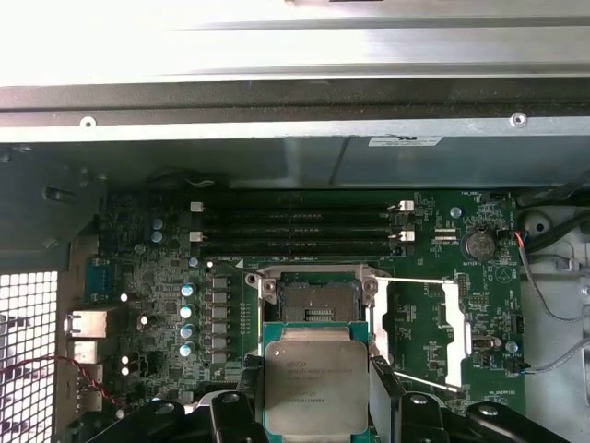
* **deeper object, the spot at pixel (468, 36) vs the spot at pixel (116, 413):** The spot at pixel (468, 36)
* **more distant: the spot at pixel (568, 152) or the spot at pixel (518, 296):** The spot at pixel (518, 296)
* **proximity winner the spot at pixel (143, 315) vs the spot at pixel (117, 152):** The spot at pixel (117, 152)
* **the spot at pixel (63, 389) depth (from camera):** 22.7 cm
* **distance the spot at pixel (468, 36) to the spot at pixel (116, 413):** 38.1 cm
